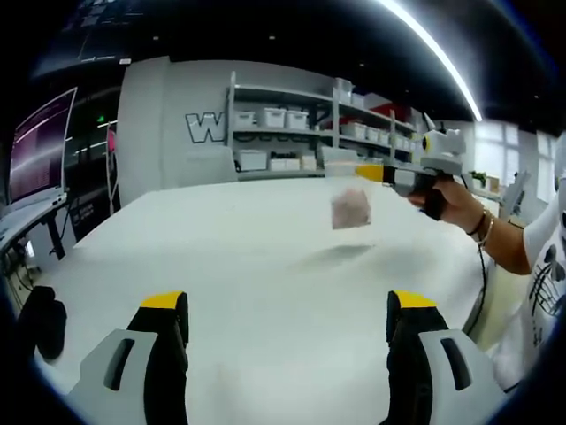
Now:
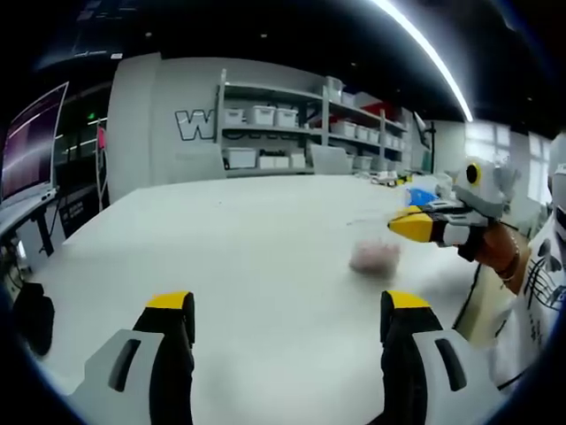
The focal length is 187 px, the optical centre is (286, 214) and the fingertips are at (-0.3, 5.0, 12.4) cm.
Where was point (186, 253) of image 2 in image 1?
[195, 258]
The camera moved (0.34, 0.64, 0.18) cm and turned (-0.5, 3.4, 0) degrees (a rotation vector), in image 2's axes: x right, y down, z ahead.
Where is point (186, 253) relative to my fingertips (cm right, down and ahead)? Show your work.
Same point in image 1: (195, 258)
Lens distortion: too large to triangulate
Depth ≈ 28.0 cm
Right of the camera ≈ -17.1 cm
Down from the camera ≈ 6.7 cm
Offset = (right, down, depth) - fingertips = (-17.1, 6.7, 28.0) - (-0.3, 5.0, 12.4) = (-16.8, 1.7, 15.6) cm
Between the fingers? no
